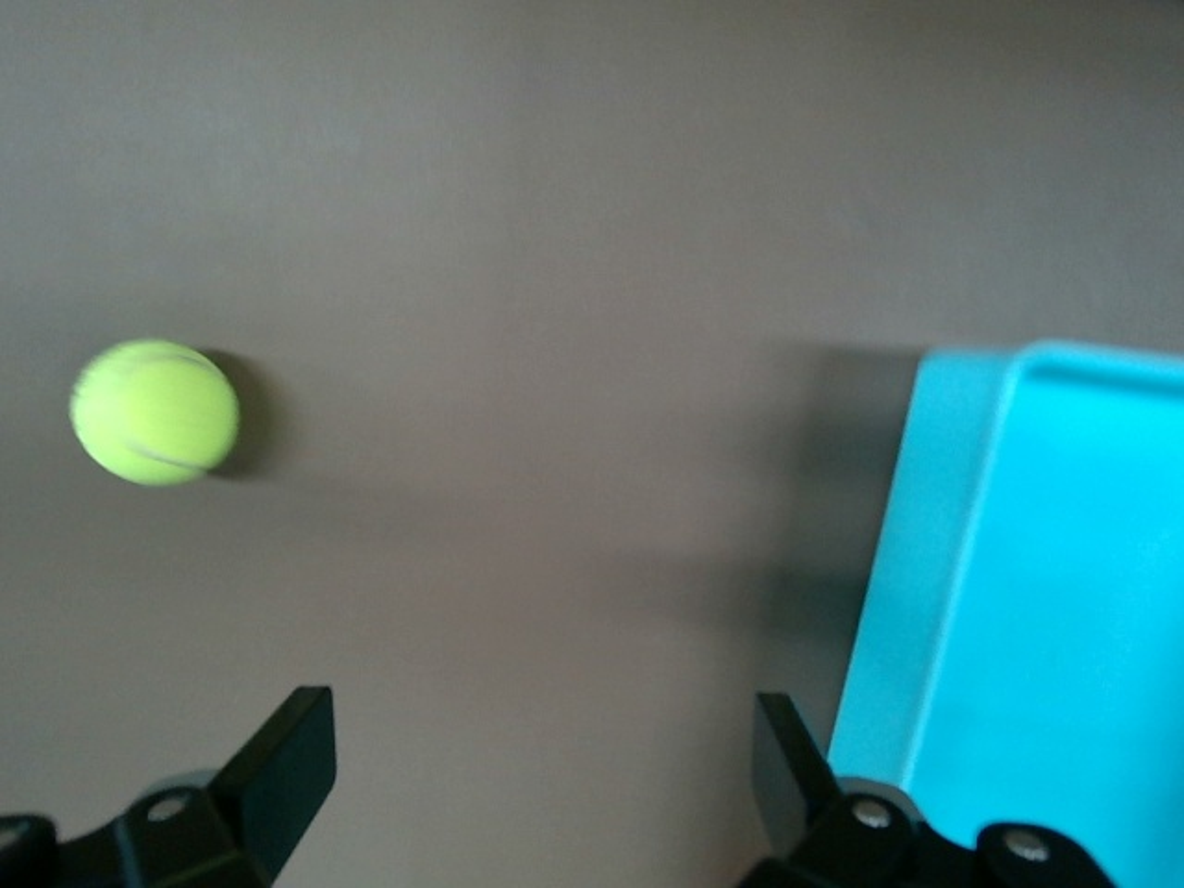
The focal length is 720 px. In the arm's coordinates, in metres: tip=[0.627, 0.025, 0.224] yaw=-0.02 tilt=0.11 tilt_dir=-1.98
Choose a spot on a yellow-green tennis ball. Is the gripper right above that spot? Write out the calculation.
Yellow-green tennis ball: at (154, 407)
Spot straight below the gripper: (589, 468)
Gap right in the image ≈ -0.195 m
Gap up in the image ≈ 0.043 m
Image right, in the arm's axes = (cos(yaw), sin(yaw)) = (cos(-0.02), sin(-0.02)) = (1.000, -0.020)
Image up, in the arm's axes = (-sin(yaw), cos(yaw)) = (0.020, 1.000)
Move = gap right × image right + gap up × image up = -0.195 × (1.000, -0.020) + 0.043 × (0.020, 1.000) = (-0.194, 0.047) m
New position = tip + move = (0.627, 0.025) + (-0.194, 0.047) = (0.433, 0.072) m
Distance to move = √((-0.194)² + 0.047²) = 0.200 m
Lined up (within 0.02 m)? 0.200 ≥ 0.02, so no
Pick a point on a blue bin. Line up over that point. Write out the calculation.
Blue bin: at (1012, 692)
Spot straight below the gripper: (589, 468)
Gap right in the image ≈ 0.242 m
Gap up in the image ≈ -0.137 m
Image right, in the arm's axes = (cos(yaw), sin(yaw)) = (cos(-0.02), sin(-0.02)) = (1.000, -0.020)
Image up, in the arm's axes = (-sin(yaw), cos(yaw)) = (0.020, 1.000)
Move = gap right × image right + gap up × image up = 0.242 × (1.000, -0.020) + (-0.137) × (0.020, 1.000) = (0.239, -0.142) m
New position = tip + move = (0.627, 0.025) + (0.239, -0.142) = (0.866, -0.117) m
Distance to move = √(0.239² + (-0.142)²) = 0.278 m
Lined up before the move (within 0.02 m)? 0.278 ≥ 0.02, so no
